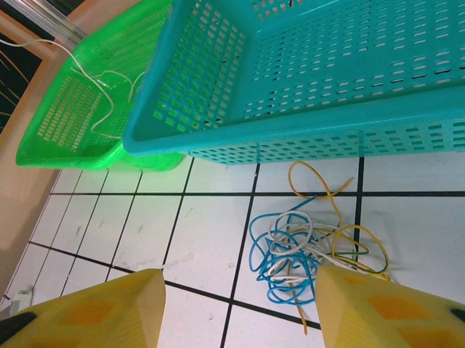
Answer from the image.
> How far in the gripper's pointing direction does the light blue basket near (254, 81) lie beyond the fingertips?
29.1 centimeters
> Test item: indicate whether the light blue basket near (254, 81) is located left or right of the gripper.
Right
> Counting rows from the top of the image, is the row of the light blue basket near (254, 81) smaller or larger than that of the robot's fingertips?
Smaller
